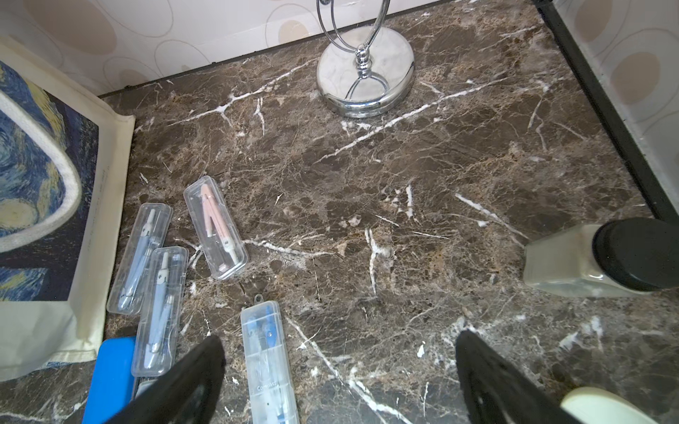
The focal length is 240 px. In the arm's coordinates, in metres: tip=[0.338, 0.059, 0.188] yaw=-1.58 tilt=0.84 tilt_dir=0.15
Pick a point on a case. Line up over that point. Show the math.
Case: at (213, 223)
Spot straight below the gripper: (368, 322)
Gap right in the picture ≈ -0.202 m
Gap up in the picture ≈ 0.112 m
Picture right, in the arm's axes = (cos(yaw), sin(yaw)) = (cos(-1.58), sin(-1.58)) = (-0.009, -1.000)
Picture up, in the arm's axes = (-sin(yaw), cos(yaw)) = (1.000, -0.009)
Move = gap right × picture right + gap up × picture up = -0.202 × (-0.009, -1.000) + 0.112 × (1.000, -0.009) = (0.114, 0.201) m
New position = tip + move = (0.338, 0.059) + (0.114, 0.201) = (0.452, 0.260) m
Length of the move = √(0.114² + 0.201²) = 0.231 m
Lined up to begin with (within 0.02 m)? 0.231 ≥ 0.02, so no
